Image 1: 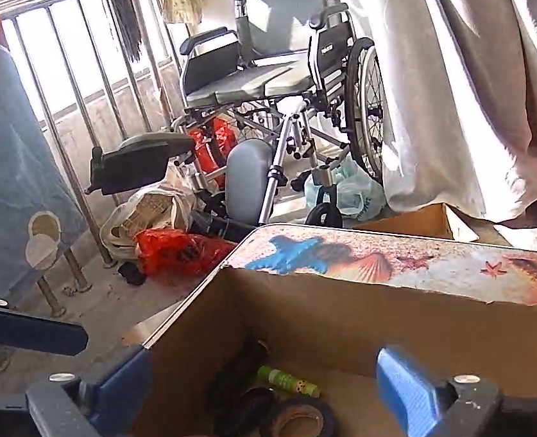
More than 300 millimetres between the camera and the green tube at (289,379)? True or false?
True.
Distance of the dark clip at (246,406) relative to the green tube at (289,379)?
50 millimetres.
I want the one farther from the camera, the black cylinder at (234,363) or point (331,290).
The black cylinder at (234,363).
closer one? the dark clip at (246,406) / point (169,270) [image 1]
The dark clip at (246,406).
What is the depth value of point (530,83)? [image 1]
1205 millimetres.
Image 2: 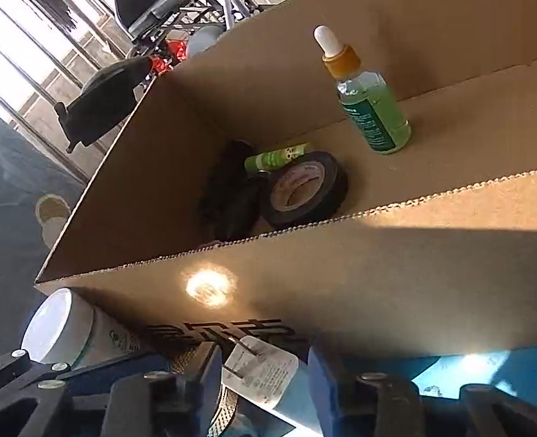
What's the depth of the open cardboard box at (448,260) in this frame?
146 millimetres.
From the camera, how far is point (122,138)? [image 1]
1816 millimetres.
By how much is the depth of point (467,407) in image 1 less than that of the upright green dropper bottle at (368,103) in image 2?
220 millimetres.
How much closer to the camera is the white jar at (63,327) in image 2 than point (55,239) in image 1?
1280 millimetres.
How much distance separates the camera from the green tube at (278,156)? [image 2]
386 millimetres.
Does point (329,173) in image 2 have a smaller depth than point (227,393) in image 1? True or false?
True.
